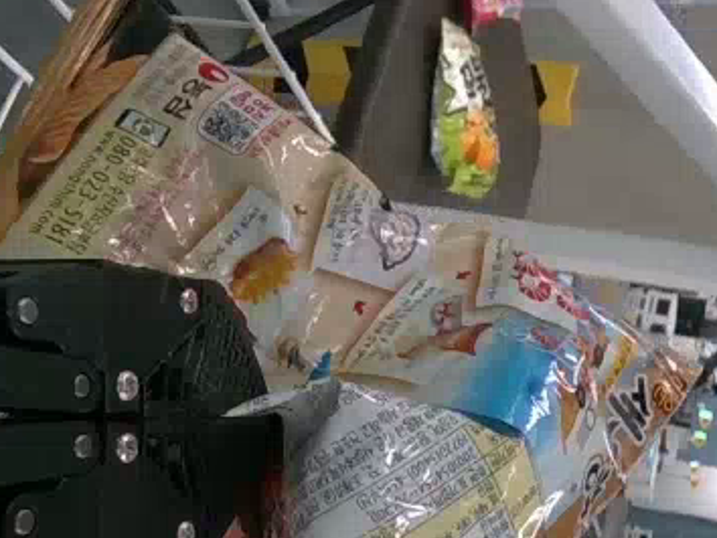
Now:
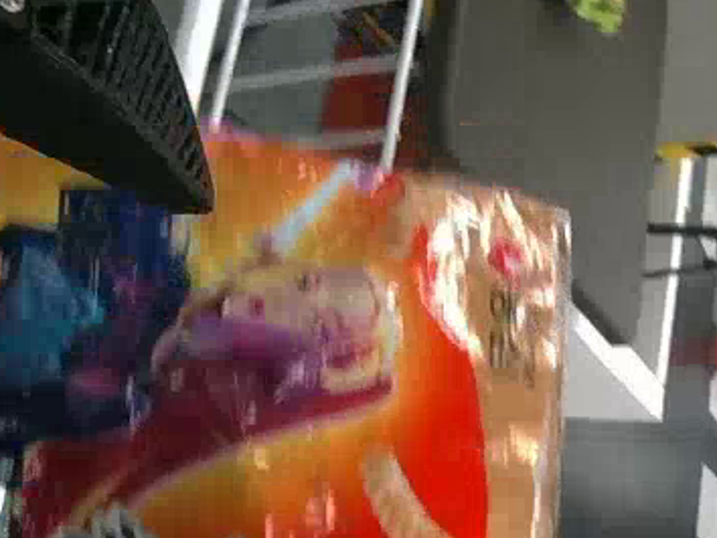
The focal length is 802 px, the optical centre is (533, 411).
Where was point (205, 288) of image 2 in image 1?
out of view
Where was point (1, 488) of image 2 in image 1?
out of view
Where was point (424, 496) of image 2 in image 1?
out of view
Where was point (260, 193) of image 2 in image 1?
out of view
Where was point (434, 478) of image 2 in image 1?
out of view
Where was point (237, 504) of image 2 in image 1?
out of view
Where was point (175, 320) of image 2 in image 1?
out of view
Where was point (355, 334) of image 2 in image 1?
out of view
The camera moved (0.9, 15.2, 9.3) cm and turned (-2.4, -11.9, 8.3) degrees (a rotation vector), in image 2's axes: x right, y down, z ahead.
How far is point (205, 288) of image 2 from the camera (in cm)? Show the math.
Same point in image 1: out of view, so can't triangulate
Depth ≈ 18.5 cm
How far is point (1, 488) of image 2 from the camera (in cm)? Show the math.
Same point in image 1: out of view, so can't triangulate
Depth ≈ 17.0 cm
